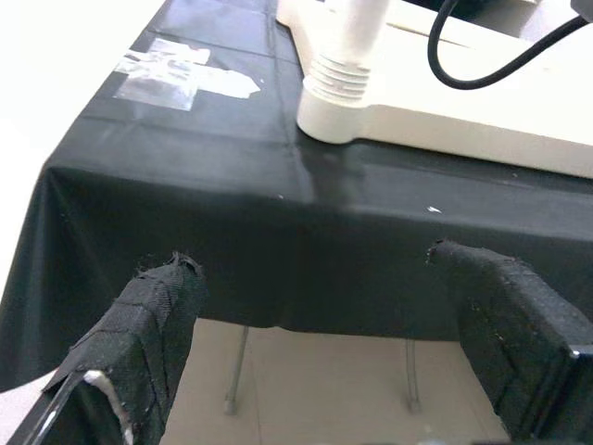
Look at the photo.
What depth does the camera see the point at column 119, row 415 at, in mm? 64 mm
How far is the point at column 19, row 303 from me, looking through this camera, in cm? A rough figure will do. 22 cm
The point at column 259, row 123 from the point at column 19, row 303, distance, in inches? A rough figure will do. 8 in
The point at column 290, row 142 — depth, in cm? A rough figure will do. 30 cm
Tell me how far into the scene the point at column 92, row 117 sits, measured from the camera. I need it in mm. 259 mm
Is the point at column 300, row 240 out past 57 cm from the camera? nope
